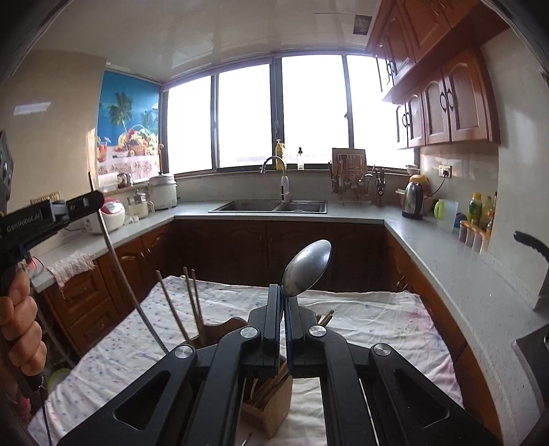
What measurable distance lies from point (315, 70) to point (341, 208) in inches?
53.74

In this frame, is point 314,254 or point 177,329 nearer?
point 314,254

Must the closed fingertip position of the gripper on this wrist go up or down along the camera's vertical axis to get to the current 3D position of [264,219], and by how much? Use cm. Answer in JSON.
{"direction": "up", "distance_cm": 13.6}

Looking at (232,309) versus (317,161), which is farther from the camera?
(317,161)

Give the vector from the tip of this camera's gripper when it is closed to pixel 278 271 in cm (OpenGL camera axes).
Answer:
(0.0, -20.2, -127.0)

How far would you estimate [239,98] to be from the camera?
175.1 cm

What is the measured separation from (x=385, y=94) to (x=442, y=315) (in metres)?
1.578

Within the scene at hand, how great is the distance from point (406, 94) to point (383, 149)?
63.0 cm

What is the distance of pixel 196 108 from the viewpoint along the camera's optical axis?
6.048 ft

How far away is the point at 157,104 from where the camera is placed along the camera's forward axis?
176.5 centimetres

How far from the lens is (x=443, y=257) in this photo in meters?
0.616

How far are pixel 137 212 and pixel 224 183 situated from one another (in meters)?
0.858

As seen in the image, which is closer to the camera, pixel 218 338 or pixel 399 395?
pixel 399 395

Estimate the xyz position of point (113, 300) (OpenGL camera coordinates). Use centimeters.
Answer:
(-92.7, -36.5, -87.9)

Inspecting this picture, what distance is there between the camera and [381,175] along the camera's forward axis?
138.5 centimetres

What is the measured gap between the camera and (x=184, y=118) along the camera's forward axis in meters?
1.904

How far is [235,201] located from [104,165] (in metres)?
1.284

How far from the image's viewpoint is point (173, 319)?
0.469 meters

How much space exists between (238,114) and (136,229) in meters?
1.428

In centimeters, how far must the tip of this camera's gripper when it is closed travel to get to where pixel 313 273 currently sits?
3.4

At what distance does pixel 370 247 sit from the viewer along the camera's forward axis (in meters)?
1.207

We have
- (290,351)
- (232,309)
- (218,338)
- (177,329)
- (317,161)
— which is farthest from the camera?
(317,161)

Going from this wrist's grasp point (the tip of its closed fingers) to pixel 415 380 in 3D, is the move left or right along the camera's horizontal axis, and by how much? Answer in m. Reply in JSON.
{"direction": "right", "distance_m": 0.043}

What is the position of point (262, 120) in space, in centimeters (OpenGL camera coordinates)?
(-15.4, 108.7, -178.9)

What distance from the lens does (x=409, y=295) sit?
19.52 inches

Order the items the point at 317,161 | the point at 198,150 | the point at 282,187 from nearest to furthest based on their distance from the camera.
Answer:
the point at 282,187 < the point at 317,161 < the point at 198,150

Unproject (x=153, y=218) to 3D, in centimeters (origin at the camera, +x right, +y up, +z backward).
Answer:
(-92.9, 12.6, -136.8)
